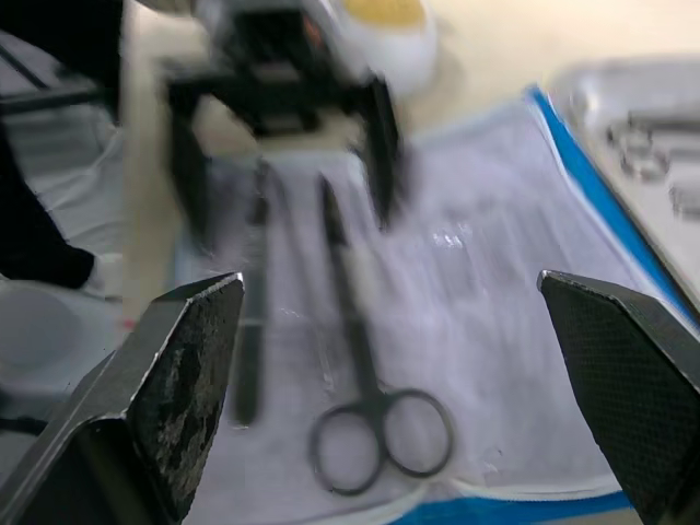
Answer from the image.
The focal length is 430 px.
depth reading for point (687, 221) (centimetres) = 21.5
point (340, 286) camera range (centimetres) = 18.0
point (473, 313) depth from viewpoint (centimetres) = 17.3
